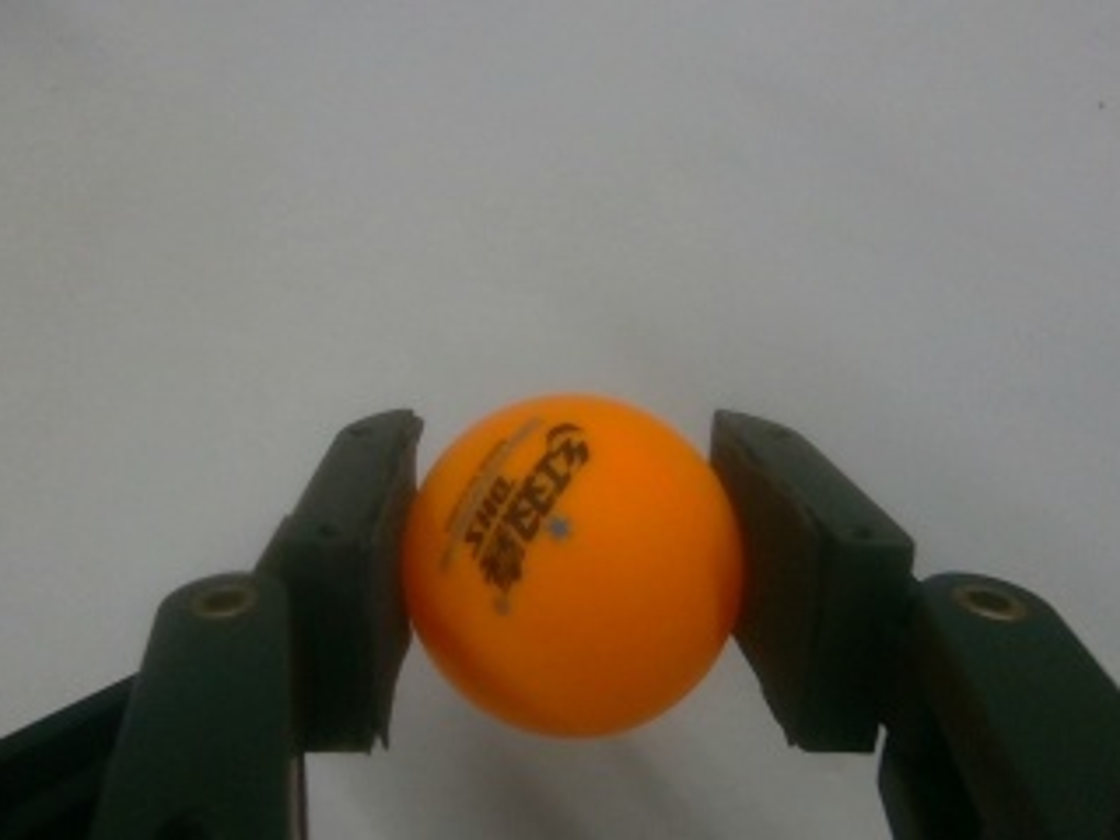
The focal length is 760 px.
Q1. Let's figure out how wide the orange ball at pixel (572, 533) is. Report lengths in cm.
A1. 3.6 cm

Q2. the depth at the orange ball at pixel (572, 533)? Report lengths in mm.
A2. 75 mm

